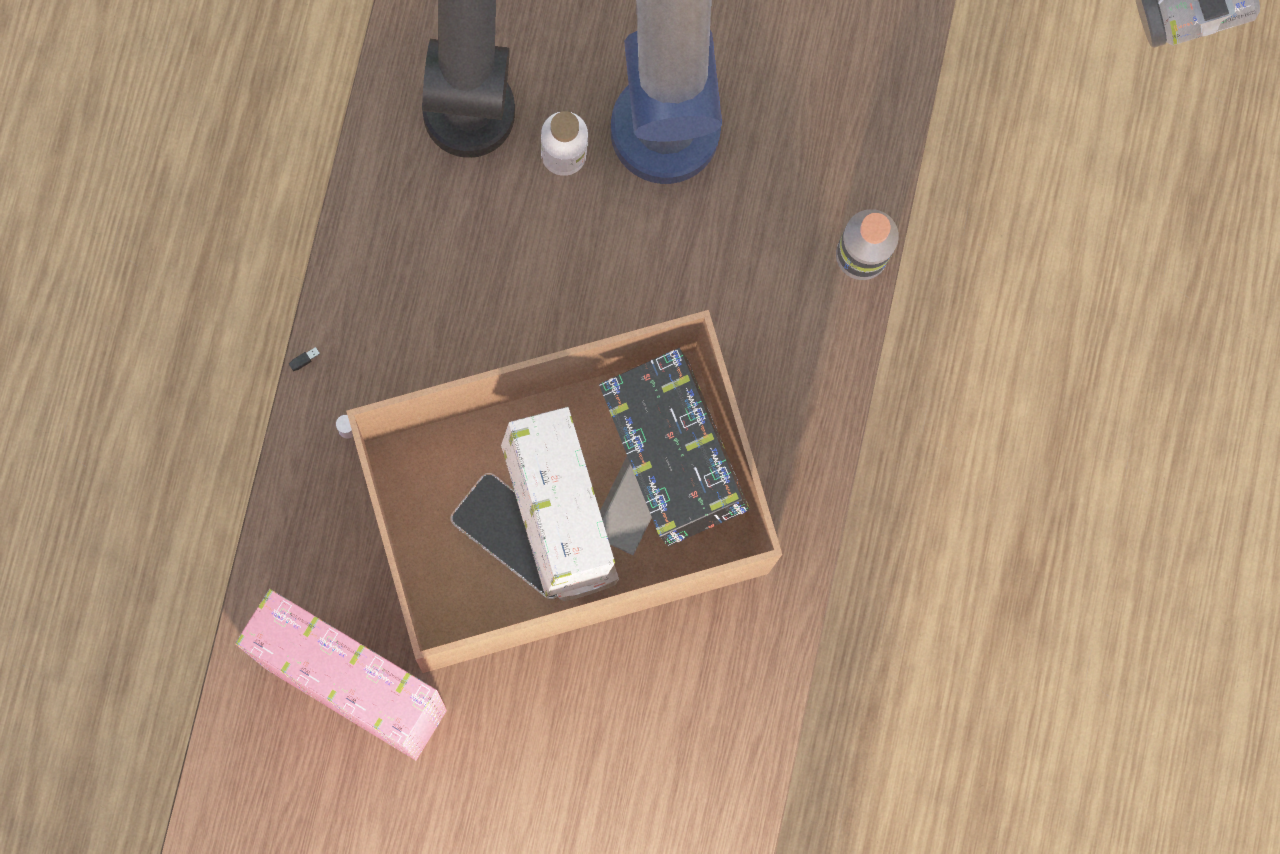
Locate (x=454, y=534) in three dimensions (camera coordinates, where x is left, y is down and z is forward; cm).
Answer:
(19.6, 11.4, 289.8)

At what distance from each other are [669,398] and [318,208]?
1191 mm

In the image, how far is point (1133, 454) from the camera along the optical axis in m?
3.800

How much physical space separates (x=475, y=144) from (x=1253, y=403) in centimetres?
138.4

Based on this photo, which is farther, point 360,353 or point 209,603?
point 209,603

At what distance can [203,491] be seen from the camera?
3.742 metres

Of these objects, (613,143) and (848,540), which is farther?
(848,540)

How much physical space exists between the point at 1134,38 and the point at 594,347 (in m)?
1.440

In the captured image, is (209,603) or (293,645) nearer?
(293,645)

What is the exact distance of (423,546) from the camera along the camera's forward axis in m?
2.895

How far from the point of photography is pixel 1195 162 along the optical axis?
3874 millimetres

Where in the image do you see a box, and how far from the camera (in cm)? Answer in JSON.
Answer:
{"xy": [342, 674], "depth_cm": 257.9}

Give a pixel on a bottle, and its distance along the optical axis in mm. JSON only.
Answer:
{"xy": [564, 143], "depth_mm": 2879}

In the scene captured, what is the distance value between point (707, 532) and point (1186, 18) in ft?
2.394

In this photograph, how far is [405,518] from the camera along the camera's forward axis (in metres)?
2.899

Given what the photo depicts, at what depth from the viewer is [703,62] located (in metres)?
2.670

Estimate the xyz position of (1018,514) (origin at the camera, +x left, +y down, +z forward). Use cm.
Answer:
(-52.3, 12.1, 377.9)

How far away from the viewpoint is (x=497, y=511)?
9.501 ft

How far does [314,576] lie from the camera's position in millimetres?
2888
